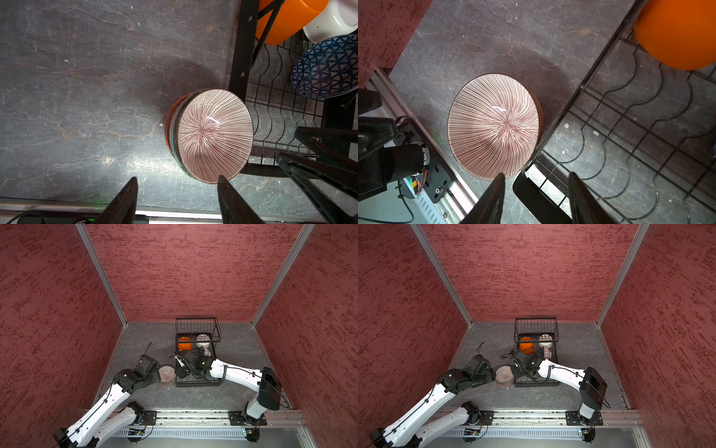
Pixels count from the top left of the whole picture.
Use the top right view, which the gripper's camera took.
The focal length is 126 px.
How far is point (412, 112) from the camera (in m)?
0.319
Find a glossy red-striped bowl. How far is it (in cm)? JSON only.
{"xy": [493, 125], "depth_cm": 19.0}
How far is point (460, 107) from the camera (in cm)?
16.5
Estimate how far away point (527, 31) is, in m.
0.256
